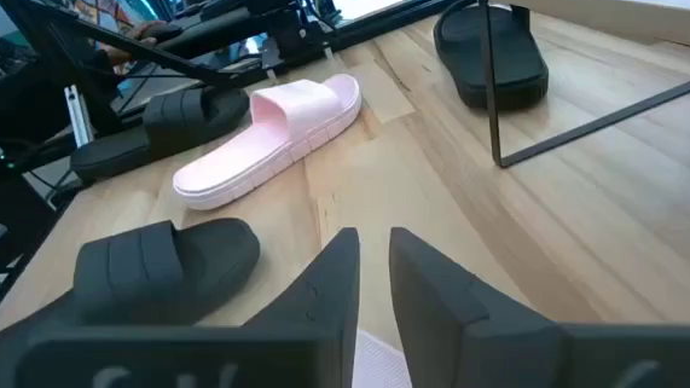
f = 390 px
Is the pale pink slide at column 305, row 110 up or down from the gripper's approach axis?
down
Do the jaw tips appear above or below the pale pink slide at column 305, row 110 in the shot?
below
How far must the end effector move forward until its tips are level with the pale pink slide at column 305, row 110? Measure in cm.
about 32.7 cm
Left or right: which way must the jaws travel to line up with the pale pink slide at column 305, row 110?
left
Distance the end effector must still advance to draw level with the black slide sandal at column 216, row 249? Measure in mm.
about 168 mm
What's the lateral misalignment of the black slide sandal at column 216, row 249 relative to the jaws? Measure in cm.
10.7 cm to the left
